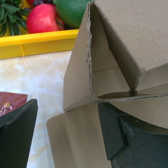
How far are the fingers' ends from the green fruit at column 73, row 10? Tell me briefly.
Close to 16.7 cm.
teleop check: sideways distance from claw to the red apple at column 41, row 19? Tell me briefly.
Best guess: 4.8 cm to the left.
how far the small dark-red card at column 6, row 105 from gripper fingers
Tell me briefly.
Estimated at 14.3 cm.
